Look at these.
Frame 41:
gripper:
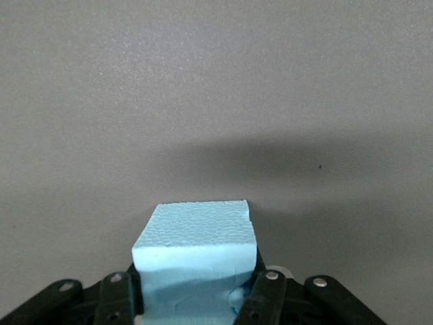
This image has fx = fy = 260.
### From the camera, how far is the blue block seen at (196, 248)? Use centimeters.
About 11.8 centimetres.

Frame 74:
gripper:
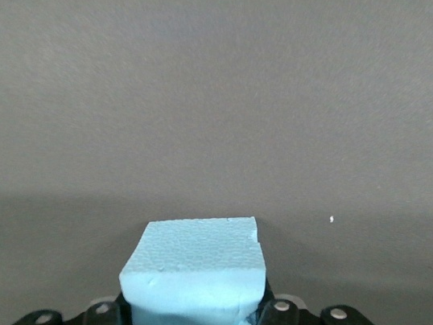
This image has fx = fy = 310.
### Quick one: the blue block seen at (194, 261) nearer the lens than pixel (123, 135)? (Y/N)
Y.

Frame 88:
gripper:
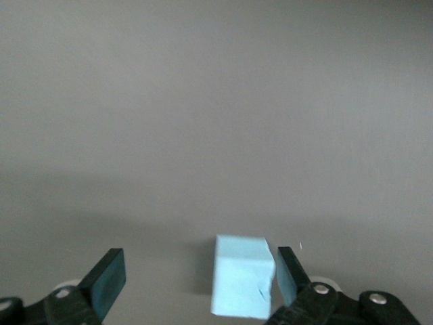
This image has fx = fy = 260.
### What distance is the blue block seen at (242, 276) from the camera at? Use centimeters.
About 27.4 centimetres.

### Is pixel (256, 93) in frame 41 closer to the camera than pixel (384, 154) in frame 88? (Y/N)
Y.

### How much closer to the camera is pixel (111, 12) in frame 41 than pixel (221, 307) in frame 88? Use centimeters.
12.6 centimetres.

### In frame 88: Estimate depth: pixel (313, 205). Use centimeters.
About 31.3 centimetres.

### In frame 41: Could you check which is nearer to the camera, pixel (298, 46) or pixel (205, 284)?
Pixel (205, 284).

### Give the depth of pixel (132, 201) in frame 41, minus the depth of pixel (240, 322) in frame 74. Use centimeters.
4.6 centimetres.

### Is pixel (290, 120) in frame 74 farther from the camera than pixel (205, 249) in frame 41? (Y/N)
Y.

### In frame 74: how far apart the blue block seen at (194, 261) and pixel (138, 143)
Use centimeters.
About 7.5 centimetres.

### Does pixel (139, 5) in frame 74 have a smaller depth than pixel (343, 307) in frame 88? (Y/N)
N.

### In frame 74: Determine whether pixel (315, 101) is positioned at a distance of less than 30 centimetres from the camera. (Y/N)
Y.

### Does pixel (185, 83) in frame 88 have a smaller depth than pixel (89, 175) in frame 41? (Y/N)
N.

